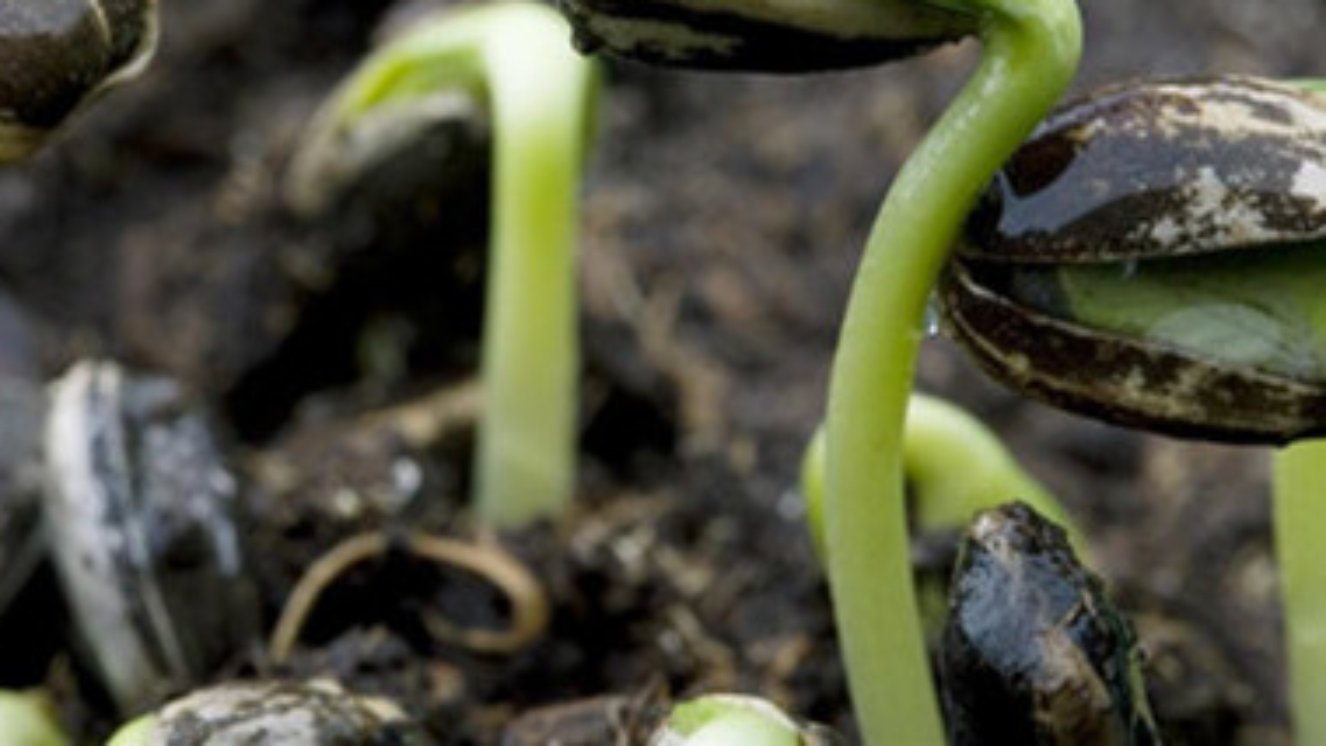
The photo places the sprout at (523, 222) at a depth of 13.0cm.
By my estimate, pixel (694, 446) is 14.6cm from the camera.
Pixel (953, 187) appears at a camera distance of 10.4cm.
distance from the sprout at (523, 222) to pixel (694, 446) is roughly 1.9cm
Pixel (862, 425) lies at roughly 10.7cm from the camera.
